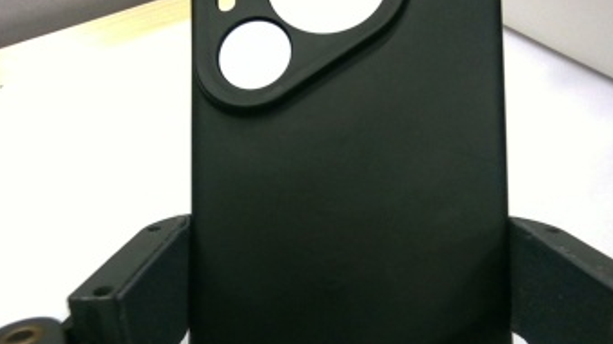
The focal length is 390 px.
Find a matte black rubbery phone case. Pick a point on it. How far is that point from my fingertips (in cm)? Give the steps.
Where the fingertips would meet: at (348, 236), depth ≈ 11.4 cm
Matte black rubbery phone case: at (349, 279), depth ≈ 8.6 cm
Forward = object depth - fingertip depth = 8.6 - 11.4 = -2.8 cm
Right of the fingertips ≈ -0.2 cm
Down from the fingertips ≈ 0.8 cm
Total distance = sqrt(forward^2 + right^2 + down^2) = sqrt((-2.8)^2 + (-0.2)^2 + 0.8^2) = 2.9 cm
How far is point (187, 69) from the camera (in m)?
0.304
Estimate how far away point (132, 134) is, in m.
0.258
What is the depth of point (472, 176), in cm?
8.4
